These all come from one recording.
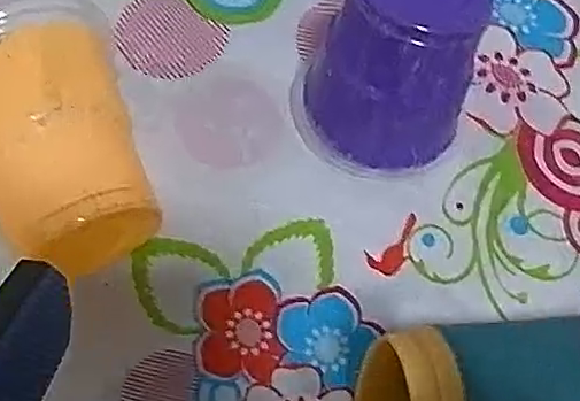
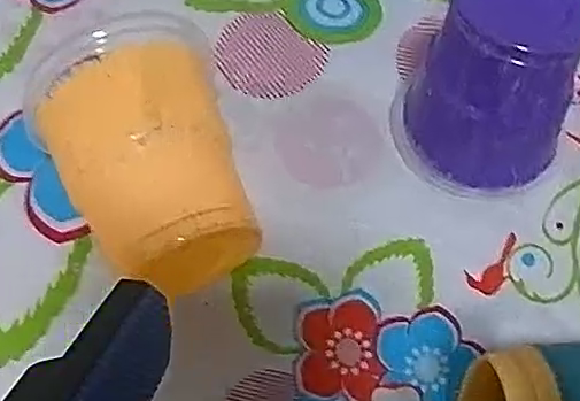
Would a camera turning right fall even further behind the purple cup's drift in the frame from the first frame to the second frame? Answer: no
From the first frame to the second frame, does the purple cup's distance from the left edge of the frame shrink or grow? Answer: grow
